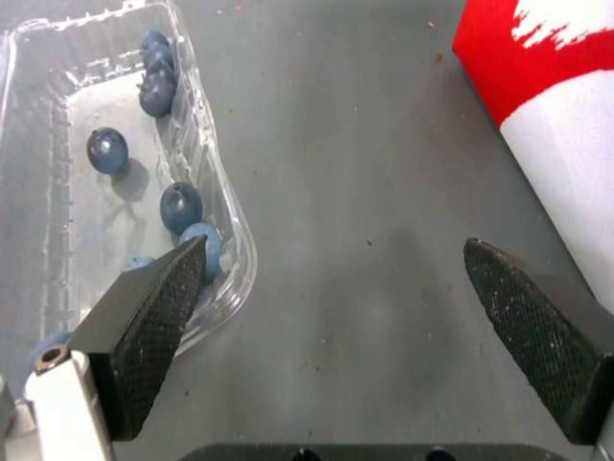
estimated depth of the spot at x=498, y=227: 6.5 inches
distance from the spot at x=327, y=189 to the spot at x=86, y=351: 5.2 inches
the spot at x=327, y=189 camera range: 7.1 inches
camera depth of the spot at x=27, y=279: 6.0 inches
farther from viewpoint the spot at x=217, y=221 vs the spot at x=203, y=269: the spot at x=217, y=221
real distance the spot at x=217, y=221 to the spot at x=343, y=345: 3.4 inches
distant one of the spot at x=343, y=345, the spot at x=86, y=351: the spot at x=343, y=345
straight-line distance the spot at x=203, y=269 to the spot at x=27, y=279: 4.0 inches
